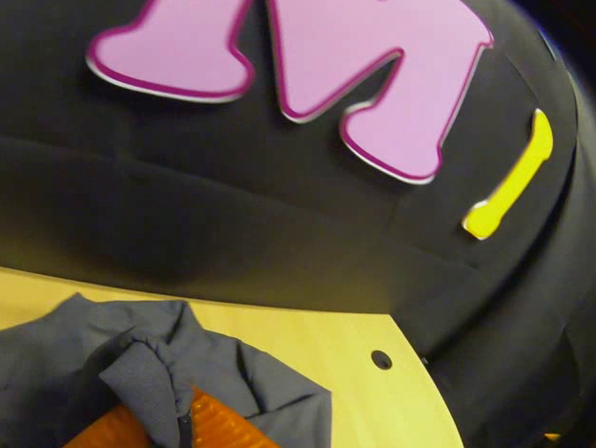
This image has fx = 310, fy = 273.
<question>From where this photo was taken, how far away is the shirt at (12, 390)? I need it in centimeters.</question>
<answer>16.0</answer>
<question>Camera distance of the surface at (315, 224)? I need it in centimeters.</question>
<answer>34.7</answer>
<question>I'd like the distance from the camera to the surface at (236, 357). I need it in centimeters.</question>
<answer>37.7</answer>
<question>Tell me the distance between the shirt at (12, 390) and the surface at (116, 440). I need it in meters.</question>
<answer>0.260</answer>
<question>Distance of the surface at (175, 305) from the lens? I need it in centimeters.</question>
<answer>39.2</answer>
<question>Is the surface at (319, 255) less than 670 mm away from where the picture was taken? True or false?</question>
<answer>True</answer>
